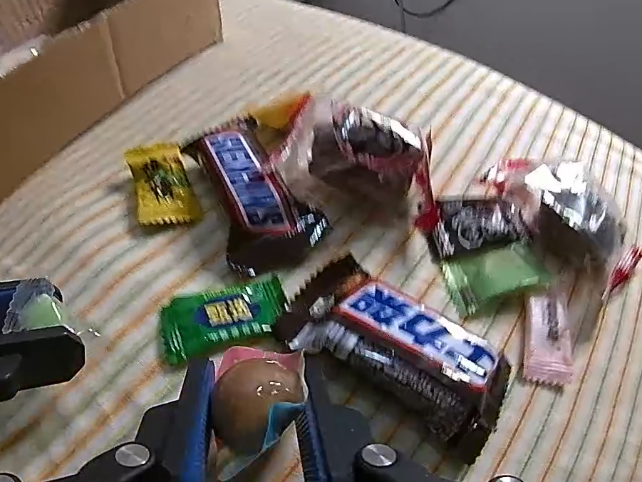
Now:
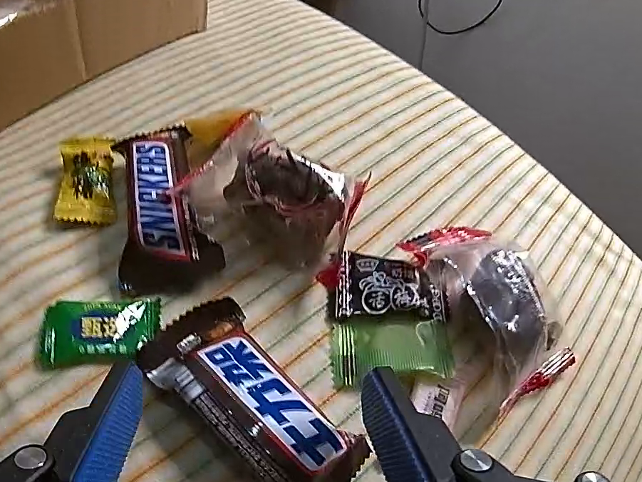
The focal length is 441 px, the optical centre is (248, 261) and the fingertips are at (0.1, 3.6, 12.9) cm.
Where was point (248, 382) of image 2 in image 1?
[397, 321]
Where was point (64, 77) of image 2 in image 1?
[104, 99]
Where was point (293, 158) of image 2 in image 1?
[373, 118]
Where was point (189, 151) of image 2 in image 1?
[261, 138]
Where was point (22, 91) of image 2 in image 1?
[63, 119]
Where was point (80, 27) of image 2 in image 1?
[114, 45]
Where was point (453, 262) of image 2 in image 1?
[528, 185]
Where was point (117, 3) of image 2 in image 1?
[143, 20]
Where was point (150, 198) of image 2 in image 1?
[243, 182]
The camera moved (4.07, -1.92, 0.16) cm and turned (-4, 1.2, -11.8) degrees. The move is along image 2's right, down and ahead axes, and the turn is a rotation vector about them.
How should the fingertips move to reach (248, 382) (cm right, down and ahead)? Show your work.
Match in image 1: (397, 321)
Lens distortion: small
Corrected for the turn = (397, 321) rotated by (4, -1.2, 11.8) degrees = (374, 318)
Disparity in x = 374 − 248 = 126 px
Pixels from centre = 374 − 248 = 126 px
Depth = (focal length × move right − pixels from centre × move ahead) ÷ disparity = (441 × 4.07 − 126 × 0.16) ÷ 126 = (1794.87 − 20.16) ÷ 126 = 1774.71 ÷ 126 = 14.1 cm
Right of the camera = (x − centre x) × depth ÷ focal length = (248 − 248) × 14.1 ÷ 441 = 0.0 cm
Down from the camera = (y − centre y) × depth ÷ focal length = (382 − 261) × 14.1 ÷ 441 = 3.9 cm
Offset = (right, down, depth) − fingertips = (0.0, 3.9, 14.1) − (0.1, 3.6, 12.9) = (-0.1, 0.3, 1.2) cm
Would the fingertips close on that exact spot? maybe
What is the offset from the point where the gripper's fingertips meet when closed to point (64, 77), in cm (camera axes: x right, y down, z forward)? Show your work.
Match in image 1: (104, 99)
Lens distortion: too large to triangulate
Estimated depth ≈ 22.0 cm
Right of the camera ≈ -10.5 cm
Down from the camera ≈ -10.5 cm
Offset = (right, down, depth) − fingertips = (-10.5, -10.5, 22.0) − (0.1, 3.6, 12.9) = (-10.6, -14.1, 9.1) cm
Would the fingertips close on that exact spot? no
